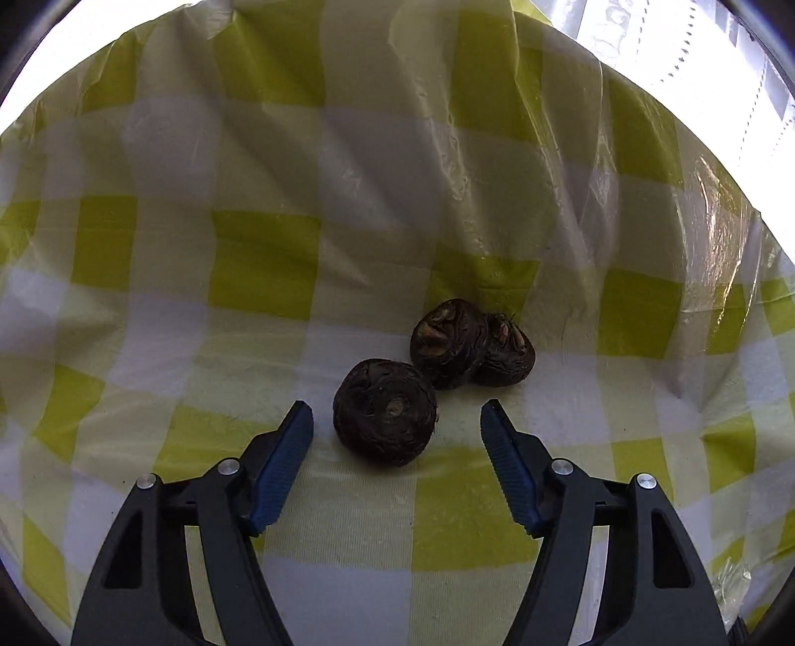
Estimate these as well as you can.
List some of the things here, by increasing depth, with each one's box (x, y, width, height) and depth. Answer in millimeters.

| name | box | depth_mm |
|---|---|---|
| dark brown dried bulb | [333, 359, 103, 107] | 108 |
| dark brown dried bulb | [410, 299, 78, 91] | 126 |
| dark brown dried bulb | [472, 313, 64, 74] | 137 |

